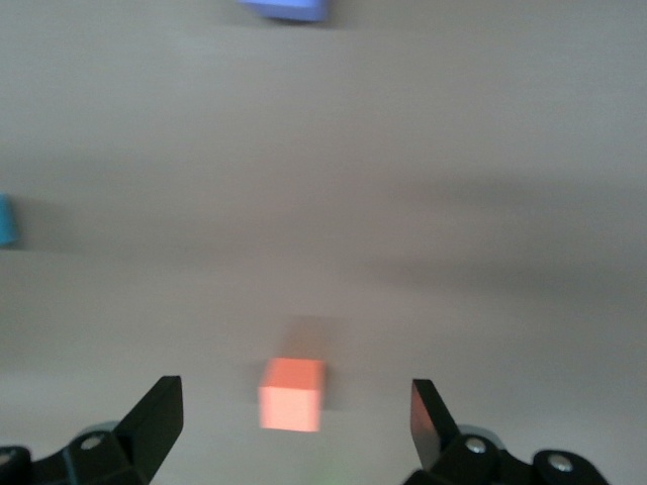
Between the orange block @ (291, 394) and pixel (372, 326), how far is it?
127 millimetres

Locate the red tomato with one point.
This photo doesn't show any red tomato.

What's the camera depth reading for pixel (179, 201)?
452 millimetres

